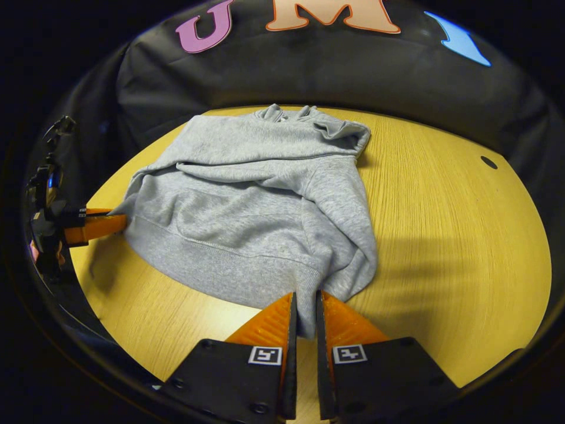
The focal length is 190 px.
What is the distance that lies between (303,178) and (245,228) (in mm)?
86

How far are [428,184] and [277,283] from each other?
0.249m

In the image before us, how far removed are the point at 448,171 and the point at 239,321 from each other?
0.384m

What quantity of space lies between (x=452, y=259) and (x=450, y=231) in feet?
0.143

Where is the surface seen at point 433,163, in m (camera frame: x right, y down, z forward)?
(0.260, -0.101, 0.242)

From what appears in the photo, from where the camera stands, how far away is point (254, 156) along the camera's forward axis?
0.257 m

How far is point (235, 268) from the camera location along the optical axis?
0.521 ft

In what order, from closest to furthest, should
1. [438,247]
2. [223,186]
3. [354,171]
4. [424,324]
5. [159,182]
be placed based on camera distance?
[424,324], [438,247], [354,171], [223,186], [159,182]

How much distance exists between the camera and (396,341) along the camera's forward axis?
0.179 feet

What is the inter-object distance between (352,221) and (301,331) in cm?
11.3

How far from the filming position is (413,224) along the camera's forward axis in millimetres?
169

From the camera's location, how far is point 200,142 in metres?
0.289

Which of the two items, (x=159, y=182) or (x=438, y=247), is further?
(x=159, y=182)

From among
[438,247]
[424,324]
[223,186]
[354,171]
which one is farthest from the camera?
[223,186]

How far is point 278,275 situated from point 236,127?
287 mm

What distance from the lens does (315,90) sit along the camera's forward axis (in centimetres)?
42.4

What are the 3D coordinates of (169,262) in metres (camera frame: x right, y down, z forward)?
(-0.126, 0.060, 0.174)

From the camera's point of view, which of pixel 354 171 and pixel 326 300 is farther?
pixel 354 171

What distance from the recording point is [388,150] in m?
0.275

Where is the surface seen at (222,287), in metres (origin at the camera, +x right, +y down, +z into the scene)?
(-0.056, 0.075, 0.152)

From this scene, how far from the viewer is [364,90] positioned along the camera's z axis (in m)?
0.368

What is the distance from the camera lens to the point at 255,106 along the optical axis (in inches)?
20.93

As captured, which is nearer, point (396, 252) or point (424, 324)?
point (424, 324)
